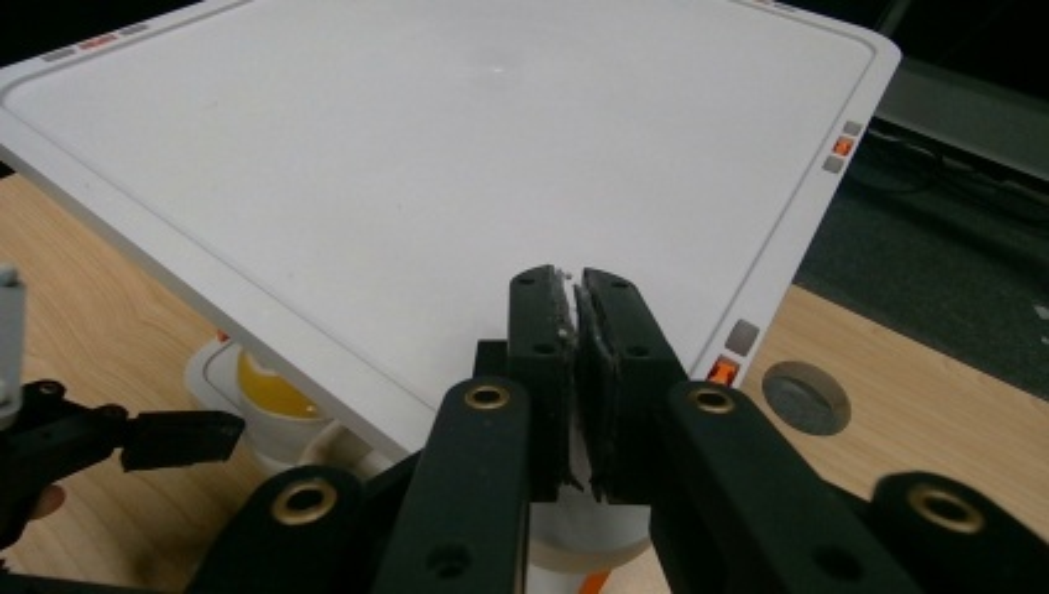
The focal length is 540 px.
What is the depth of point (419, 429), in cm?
9.9
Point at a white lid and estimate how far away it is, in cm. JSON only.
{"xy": [434, 162], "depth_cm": 16.0}
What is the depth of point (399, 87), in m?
0.187
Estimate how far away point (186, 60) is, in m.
0.191
